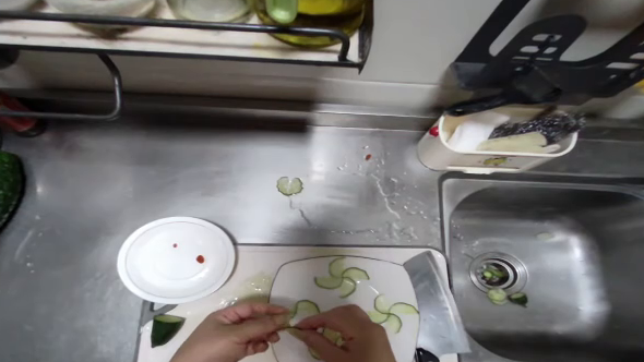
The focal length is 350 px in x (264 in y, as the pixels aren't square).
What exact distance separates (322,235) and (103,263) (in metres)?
0.304

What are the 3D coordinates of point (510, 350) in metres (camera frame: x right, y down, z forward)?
(0.334, 0.399, 0.594)

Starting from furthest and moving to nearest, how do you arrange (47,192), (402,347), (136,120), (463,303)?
(463,303) → (136,120) → (47,192) → (402,347)

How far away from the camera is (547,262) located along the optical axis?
2.295 feet

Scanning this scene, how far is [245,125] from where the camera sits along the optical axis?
54.9cm

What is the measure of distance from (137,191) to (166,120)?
153 millimetres

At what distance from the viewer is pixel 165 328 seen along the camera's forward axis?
1.216ft

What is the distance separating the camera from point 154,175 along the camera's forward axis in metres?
0.504

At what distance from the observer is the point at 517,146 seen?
1.600 feet

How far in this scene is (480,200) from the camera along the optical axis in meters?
0.700

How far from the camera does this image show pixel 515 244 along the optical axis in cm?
70.4

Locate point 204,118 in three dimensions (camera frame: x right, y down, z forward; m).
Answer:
(-0.181, -0.126, 0.542)

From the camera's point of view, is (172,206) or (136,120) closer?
(172,206)

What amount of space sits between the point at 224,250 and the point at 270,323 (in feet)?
0.483

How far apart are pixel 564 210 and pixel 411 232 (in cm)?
37.8

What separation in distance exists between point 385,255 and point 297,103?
314mm

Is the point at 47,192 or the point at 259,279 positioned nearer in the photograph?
the point at 259,279

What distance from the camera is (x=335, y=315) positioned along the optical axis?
320 millimetres

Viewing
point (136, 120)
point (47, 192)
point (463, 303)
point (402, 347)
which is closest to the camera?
point (402, 347)

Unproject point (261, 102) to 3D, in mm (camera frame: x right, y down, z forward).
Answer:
(-91, -151, 534)

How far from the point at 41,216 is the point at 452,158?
59.3 cm

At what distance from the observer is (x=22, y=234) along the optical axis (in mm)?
439

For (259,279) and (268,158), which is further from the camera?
(268,158)
